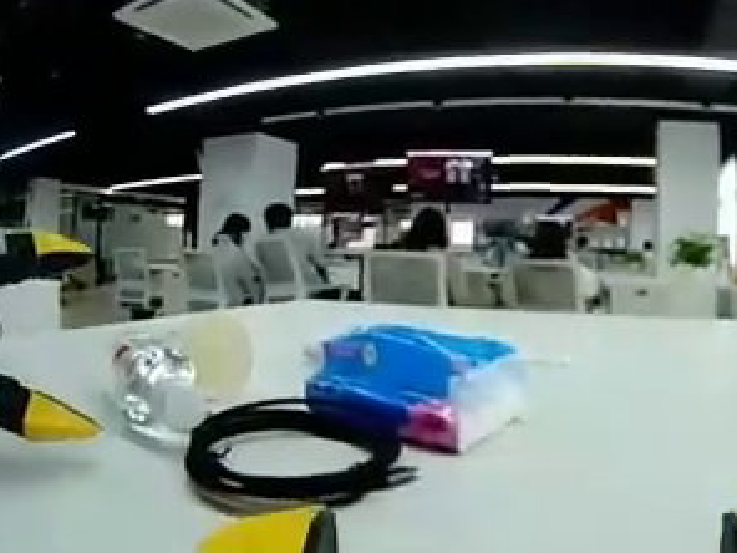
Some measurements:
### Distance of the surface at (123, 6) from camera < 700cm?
Yes

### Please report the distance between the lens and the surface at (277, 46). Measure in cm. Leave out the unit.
400.6

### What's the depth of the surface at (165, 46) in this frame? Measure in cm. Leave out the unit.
389.4

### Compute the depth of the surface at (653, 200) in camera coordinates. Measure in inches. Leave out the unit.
162.4

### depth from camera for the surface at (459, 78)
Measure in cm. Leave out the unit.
442.7

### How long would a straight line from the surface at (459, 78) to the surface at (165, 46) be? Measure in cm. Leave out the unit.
262.0

